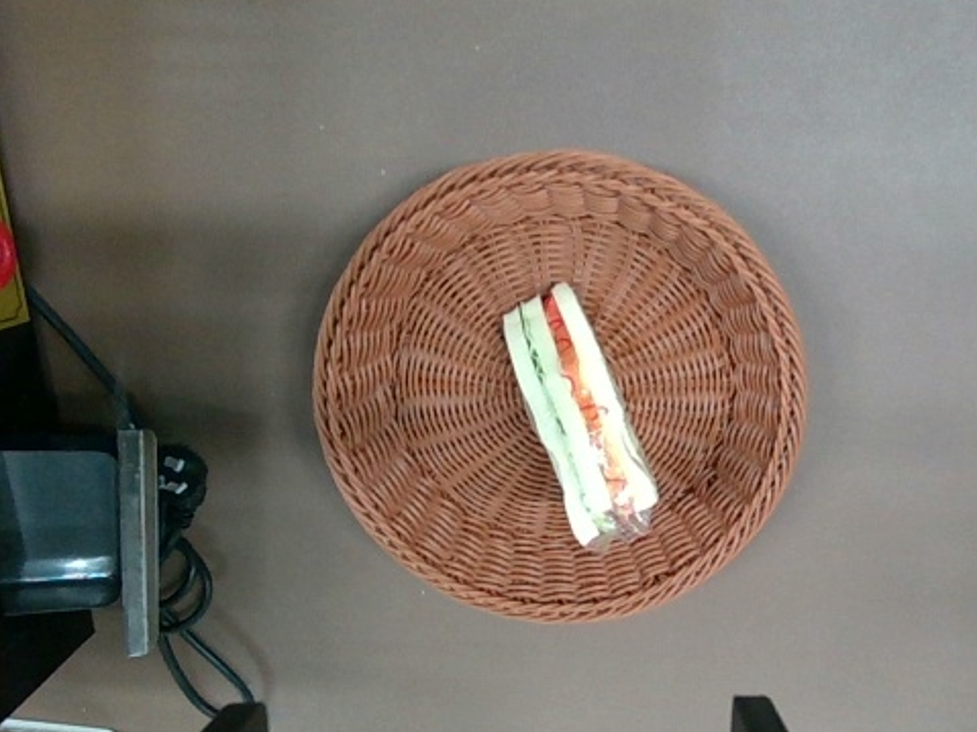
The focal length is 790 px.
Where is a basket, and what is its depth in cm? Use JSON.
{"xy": [392, 327], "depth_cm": 49.4}
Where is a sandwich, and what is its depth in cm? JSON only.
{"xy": [580, 414], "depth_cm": 43.5}
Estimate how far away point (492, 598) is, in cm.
51.8
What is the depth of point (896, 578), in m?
0.581
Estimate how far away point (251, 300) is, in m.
0.501
